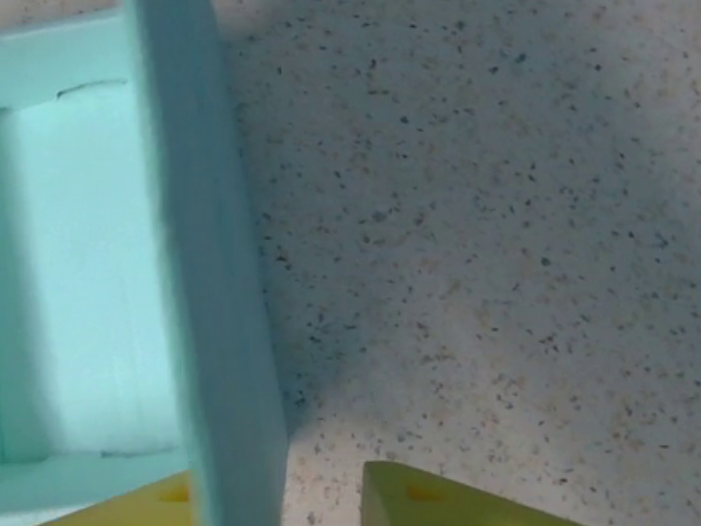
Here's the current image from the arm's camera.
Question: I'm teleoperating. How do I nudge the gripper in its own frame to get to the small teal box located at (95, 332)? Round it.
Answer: 7 cm to the left, then 5 cm down, then 13 cm forward

